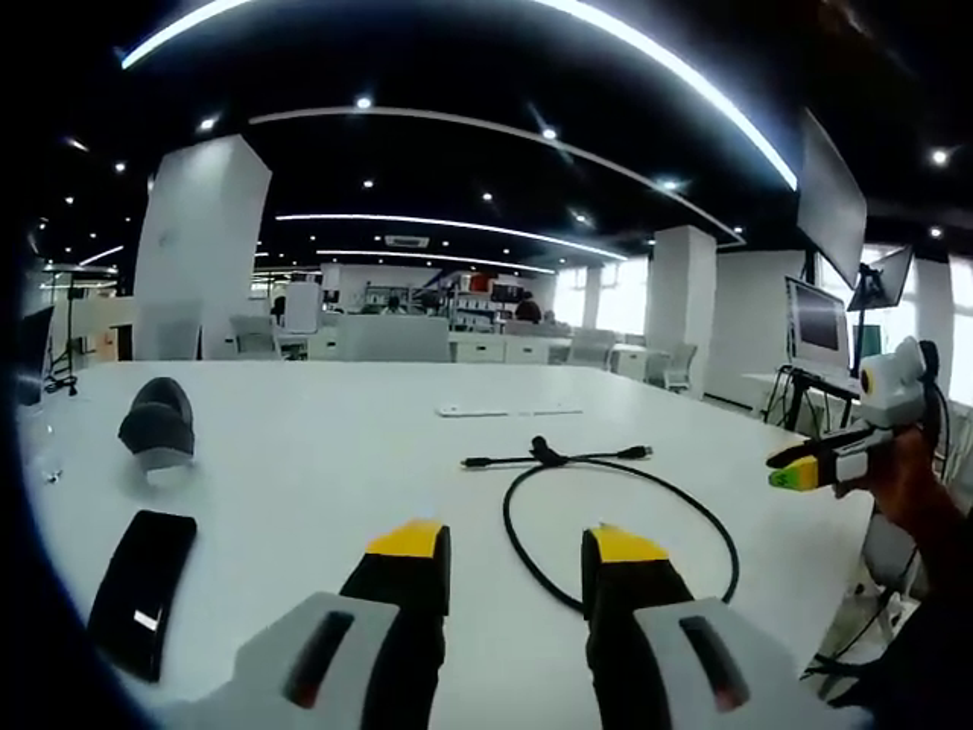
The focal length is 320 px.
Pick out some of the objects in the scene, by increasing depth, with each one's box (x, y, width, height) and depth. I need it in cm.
1. gray office chair: [338, 315, 112, 47], 122.8 cm
2. gray office chair: [230, 315, 51, 45], 192.3 cm
3. gray office chair: [567, 328, 50, 42], 291.1 cm
4. gray office chair: [663, 344, 35, 48], 350.9 cm

